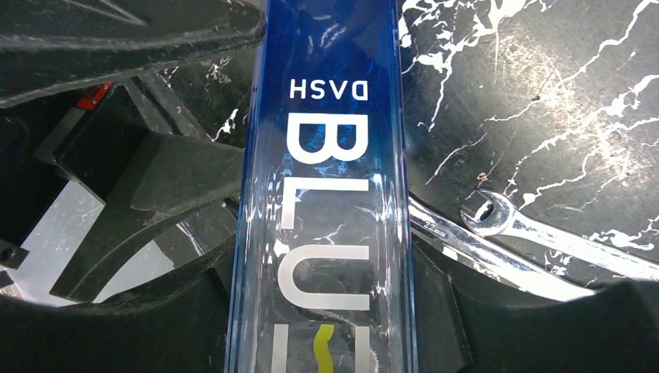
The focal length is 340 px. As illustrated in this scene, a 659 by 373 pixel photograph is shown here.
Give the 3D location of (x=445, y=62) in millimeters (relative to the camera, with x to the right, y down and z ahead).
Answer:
(78, -86, 227)

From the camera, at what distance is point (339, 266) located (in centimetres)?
11.0

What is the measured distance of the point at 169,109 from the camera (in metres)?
0.349

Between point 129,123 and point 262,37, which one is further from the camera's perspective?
point 129,123

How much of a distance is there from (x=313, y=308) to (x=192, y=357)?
3.8 centimetres

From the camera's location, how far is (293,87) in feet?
0.423

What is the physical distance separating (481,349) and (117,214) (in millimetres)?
175

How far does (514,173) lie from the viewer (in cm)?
22.4

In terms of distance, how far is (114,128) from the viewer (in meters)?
0.169

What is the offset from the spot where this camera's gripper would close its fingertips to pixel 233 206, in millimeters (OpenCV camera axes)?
(-96, -2, 193)

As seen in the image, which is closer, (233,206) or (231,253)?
(231,253)

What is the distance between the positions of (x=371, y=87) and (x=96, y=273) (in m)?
0.156

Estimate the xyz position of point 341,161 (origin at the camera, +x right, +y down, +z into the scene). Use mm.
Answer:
(4, -10, 120)

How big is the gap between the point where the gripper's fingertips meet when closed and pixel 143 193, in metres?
0.102

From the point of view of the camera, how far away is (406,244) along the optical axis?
11.3cm

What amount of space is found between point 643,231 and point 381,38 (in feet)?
0.656

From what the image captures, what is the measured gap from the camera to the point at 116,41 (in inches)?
3.53

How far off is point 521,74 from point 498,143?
44 millimetres

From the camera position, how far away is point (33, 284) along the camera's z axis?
563 mm

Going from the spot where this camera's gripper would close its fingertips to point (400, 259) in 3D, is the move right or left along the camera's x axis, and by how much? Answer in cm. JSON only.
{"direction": "right", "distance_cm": 2.5}

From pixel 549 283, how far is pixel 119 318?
0.835 feet

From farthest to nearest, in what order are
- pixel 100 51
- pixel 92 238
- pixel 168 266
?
1. pixel 168 266
2. pixel 92 238
3. pixel 100 51

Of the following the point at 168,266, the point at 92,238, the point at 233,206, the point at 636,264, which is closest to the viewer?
the point at 92,238

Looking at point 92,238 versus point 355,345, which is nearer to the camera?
point 355,345

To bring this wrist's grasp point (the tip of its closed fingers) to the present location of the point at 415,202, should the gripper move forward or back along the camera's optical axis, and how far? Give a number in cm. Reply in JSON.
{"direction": "forward", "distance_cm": 10.4}

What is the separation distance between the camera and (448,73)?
227 mm

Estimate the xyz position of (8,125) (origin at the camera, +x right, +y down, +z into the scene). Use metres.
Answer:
(-0.121, -0.024, 0.126)
